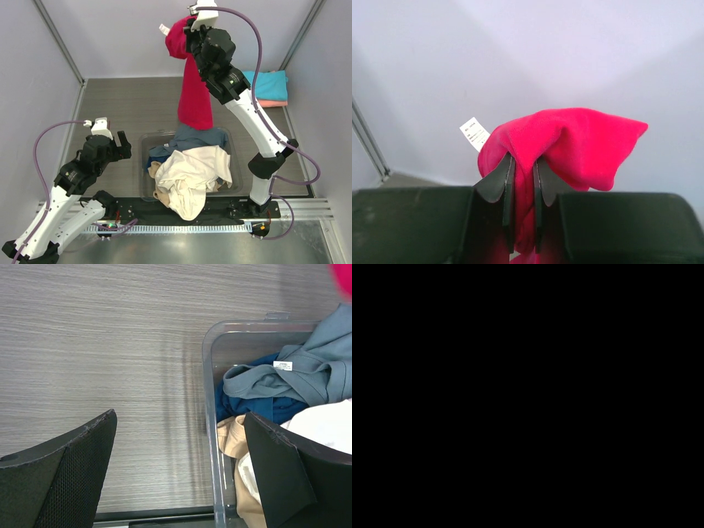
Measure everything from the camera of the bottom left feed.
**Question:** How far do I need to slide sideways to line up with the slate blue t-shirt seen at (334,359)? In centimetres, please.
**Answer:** right: 20.7 cm

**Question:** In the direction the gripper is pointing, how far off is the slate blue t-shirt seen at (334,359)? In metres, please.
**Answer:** 0.149 m

